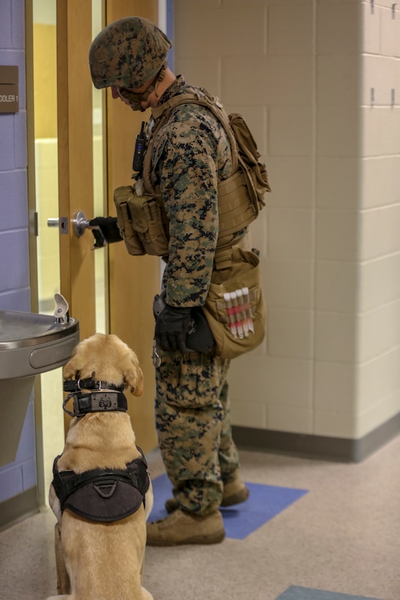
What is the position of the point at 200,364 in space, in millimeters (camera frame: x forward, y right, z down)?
(5033, 0, 218)

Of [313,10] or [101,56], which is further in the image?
[313,10]

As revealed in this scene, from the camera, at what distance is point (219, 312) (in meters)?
4.95

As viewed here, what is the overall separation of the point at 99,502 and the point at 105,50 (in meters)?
1.61

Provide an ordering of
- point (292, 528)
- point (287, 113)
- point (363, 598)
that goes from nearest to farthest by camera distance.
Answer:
point (363, 598) < point (292, 528) < point (287, 113)

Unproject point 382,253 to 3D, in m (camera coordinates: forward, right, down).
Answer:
(6.61, 0.82, -0.21)

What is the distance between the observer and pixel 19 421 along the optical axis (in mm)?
4317

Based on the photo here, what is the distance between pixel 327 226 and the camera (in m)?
6.38

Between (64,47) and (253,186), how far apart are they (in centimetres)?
77

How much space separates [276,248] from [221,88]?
753 millimetres

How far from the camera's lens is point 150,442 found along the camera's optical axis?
6651 mm

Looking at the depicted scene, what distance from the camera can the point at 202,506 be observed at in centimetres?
517

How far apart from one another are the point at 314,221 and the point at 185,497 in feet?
5.53

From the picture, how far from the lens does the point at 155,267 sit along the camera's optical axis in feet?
21.3

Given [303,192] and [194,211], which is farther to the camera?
[303,192]

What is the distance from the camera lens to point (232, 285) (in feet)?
16.5

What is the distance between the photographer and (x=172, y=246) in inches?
185

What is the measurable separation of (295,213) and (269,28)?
0.81 meters

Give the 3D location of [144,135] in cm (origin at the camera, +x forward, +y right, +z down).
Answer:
(491, -18, -55)

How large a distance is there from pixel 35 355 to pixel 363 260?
263 centimetres

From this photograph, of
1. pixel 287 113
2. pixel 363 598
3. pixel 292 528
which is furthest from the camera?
pixel 287 113

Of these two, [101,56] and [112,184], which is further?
[112,184]

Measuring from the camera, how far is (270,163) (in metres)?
6.48
